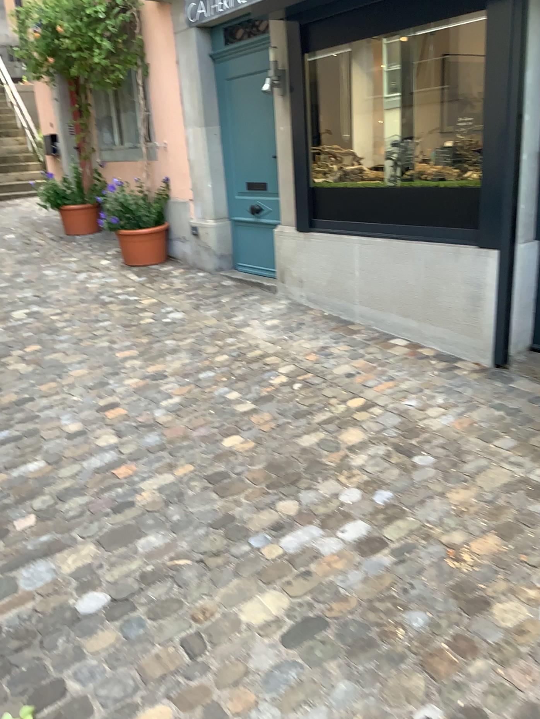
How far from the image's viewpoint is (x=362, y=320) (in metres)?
4.20

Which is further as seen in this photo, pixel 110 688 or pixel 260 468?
pixel 260 468

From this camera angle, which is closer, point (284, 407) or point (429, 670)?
point (429, 670)

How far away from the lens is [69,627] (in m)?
1.88

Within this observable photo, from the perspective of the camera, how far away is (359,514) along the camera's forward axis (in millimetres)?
2321

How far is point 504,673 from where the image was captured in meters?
1.65

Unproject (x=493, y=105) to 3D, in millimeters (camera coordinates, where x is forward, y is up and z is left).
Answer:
(3105, 1277, -1121)

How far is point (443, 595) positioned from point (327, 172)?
10.7 ft

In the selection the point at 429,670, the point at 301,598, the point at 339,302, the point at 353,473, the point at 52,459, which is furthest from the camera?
the point at 339,302

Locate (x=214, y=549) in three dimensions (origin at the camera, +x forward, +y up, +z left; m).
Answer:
(2.18, -0.67, 0.19)

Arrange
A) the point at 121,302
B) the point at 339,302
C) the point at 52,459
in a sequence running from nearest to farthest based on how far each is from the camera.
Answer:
1. the point at 52,459
2. the point at 339,302
3. the point at 121,302

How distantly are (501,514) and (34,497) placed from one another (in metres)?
1.83

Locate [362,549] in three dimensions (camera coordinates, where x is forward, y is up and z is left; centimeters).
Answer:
(214, -65, -32)

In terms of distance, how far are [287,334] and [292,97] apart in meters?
1.72

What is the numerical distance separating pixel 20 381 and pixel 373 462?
2168 millimetres

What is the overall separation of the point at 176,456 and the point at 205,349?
4.16 feet

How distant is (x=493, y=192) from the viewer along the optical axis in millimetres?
3228

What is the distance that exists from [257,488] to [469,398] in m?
1.28

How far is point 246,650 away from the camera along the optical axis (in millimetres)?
1763

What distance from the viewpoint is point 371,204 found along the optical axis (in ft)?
13.2

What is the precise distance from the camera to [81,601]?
6.50 feet

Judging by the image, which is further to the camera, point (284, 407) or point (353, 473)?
point (284, 407)

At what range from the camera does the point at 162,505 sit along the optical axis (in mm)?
2433
